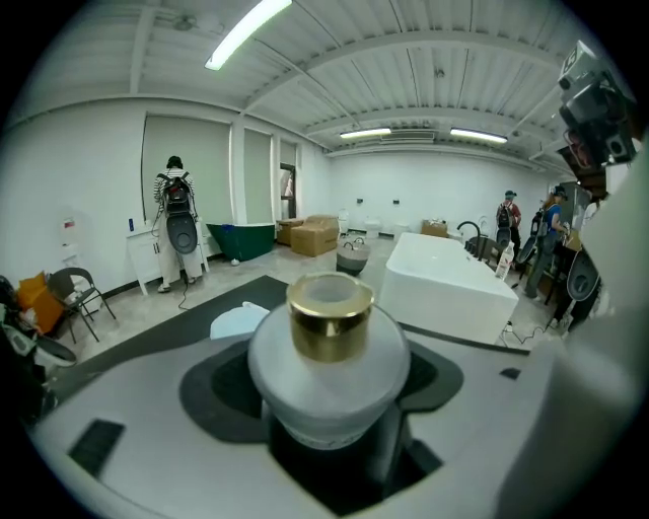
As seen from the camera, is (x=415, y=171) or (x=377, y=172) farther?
(x=377, y=172)

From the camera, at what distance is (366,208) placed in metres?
4.450

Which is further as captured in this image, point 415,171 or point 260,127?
point 415,171

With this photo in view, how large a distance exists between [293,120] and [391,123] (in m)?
2.200

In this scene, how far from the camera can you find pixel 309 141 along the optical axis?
365.4 centimetres

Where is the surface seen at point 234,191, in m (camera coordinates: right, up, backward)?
(-1.661, 1.240, -2.451)

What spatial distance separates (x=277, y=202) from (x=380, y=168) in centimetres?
300.6

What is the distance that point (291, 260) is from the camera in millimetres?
2452

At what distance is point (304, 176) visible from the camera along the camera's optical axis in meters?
3.840

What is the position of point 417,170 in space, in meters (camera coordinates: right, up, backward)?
(2.445, 2.318, -3.363)

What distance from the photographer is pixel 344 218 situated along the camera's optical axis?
15.029ft

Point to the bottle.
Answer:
(327,355)

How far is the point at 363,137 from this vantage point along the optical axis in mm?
3444

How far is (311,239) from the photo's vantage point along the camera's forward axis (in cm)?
248.9

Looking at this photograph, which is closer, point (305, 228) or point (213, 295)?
point (213, 295)

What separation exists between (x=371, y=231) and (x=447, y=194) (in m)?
2.279

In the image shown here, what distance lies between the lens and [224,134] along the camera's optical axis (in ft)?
6.686

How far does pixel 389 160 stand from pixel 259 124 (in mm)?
3395
